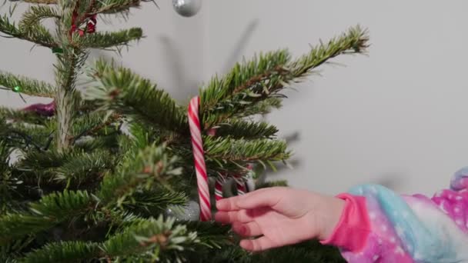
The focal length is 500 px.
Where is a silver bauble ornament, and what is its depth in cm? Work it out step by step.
Location: (185, 211)
Edge pixels: (165, 212), (199, 211)
Apparent span = √((199 - 165)² + (212 - 211)²) = 34 px
Physical span ≈ 4.1 cm
Distance = focal length × physical span / apparent span = 500 × 4.1 / 34 = 60.3 cm
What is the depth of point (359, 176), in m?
1.054
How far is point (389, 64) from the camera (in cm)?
98.2
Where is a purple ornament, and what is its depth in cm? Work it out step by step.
Location: (42, 108)
Edge pixels: (23, 108), (55, 108)
Apparent span = 55 - 23 = 32 px
Physical span ≈ 5.1 cm
Distance = focal length × physical span / apparent span = 500 × 5.1 / 32 = 79.7 cm
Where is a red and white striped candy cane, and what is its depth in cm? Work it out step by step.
Location: (198, 159)
Edge pixels: (192, 99), (206, 219)
Apparent span = √((206 - 192)² + (219 - 99)²) = 121 px
Physical span ≈ 11.9 cm
Distance = focal length × physical span / apparent span = 500 × 11.9 / 121 = 49.2 cm
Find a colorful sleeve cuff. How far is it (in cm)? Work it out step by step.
Location: (351, 224)
Edge pixels: (345, 249), (358, 196)
Apparent span = √((358 - 345)² + (249 - 196)²) = 55 px
Physical span ≈ 7.1 cm
Distance = focal length × physical span / apparent span = 500 × 7.1 / 55 = 64.5 cm
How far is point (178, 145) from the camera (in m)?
0.512
